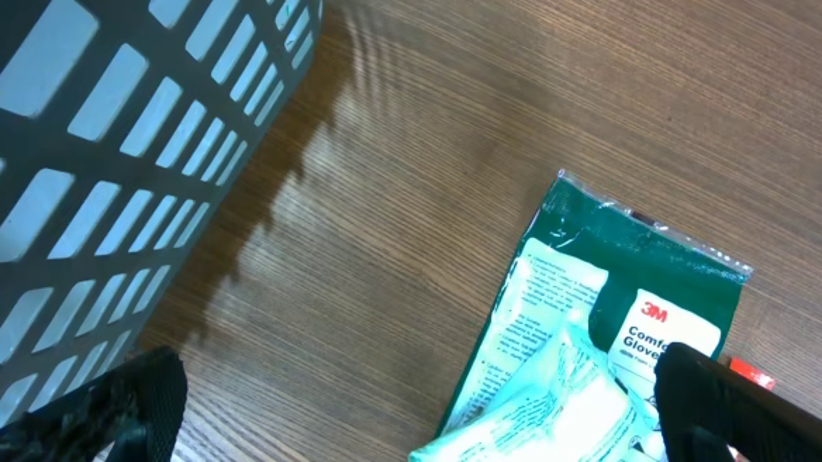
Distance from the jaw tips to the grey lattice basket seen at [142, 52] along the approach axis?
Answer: about 5.5 centimeters
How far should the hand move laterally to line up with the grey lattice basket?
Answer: 7.4 centimeters left
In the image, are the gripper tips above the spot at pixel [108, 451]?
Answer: yes
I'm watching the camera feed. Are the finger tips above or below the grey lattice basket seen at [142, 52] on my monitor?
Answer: below
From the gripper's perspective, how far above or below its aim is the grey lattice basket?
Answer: 5.7 centimeters up
